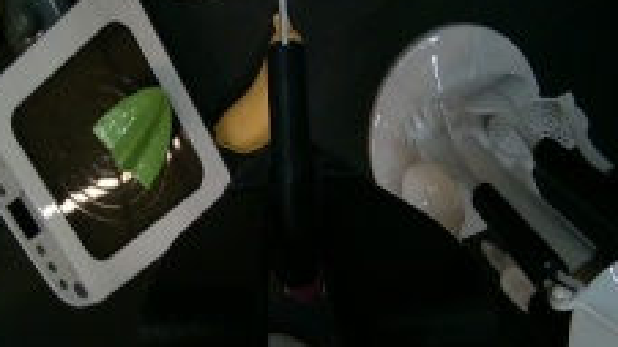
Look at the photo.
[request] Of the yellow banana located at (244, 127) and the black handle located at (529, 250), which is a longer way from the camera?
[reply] yellow banana
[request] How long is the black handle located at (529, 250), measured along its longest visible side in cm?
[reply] 5.5
